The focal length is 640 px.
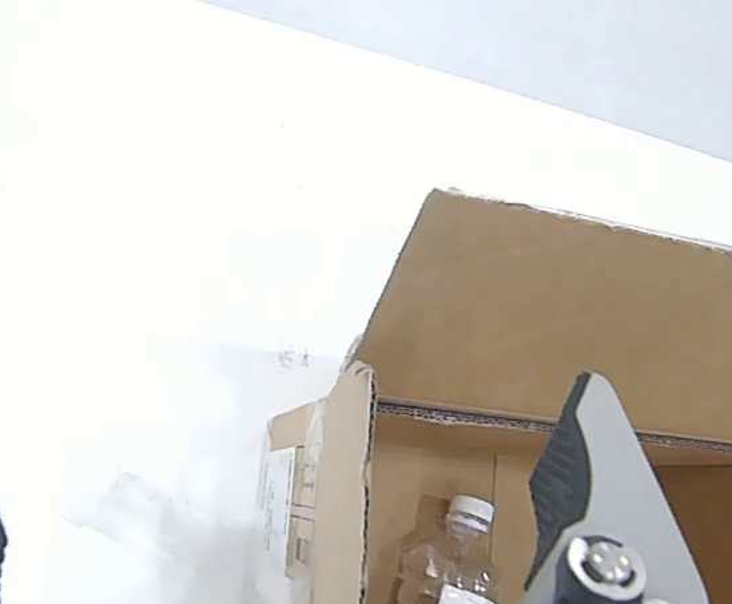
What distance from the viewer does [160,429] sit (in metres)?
0.433

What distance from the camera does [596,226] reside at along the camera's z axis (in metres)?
0.263

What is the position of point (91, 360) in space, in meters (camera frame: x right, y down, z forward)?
(-0.193, 0.040, 0.426)

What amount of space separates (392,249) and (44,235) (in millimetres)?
271

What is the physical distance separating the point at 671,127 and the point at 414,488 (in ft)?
4.606

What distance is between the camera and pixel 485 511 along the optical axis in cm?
46.6

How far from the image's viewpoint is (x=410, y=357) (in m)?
0.305

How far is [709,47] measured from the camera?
172.6 centimetres

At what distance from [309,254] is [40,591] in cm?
31.2

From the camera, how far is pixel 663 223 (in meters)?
0.642

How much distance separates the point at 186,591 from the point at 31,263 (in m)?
0.257

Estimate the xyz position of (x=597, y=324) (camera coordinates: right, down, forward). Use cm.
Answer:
(10.2, 1.0, 30.5)

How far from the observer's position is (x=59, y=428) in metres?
0.407

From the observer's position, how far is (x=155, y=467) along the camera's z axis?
425mm

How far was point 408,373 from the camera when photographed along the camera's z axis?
313mm

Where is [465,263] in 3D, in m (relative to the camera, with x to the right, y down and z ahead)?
(0.039, -0.015, 0.269)

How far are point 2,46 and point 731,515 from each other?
61.8cm

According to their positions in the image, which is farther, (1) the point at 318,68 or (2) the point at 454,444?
(1) the point at 318,68

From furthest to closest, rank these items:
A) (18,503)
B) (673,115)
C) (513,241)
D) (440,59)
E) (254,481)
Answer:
(673,115)
(440,59)
(254,481)
(18,503)
(513,241)

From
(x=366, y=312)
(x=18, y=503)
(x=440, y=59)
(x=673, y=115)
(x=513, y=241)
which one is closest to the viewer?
(x=513, y=241)

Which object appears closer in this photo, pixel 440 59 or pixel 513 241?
pixel 513 241

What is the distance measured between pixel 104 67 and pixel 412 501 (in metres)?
0.411

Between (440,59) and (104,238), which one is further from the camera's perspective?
(440,59)
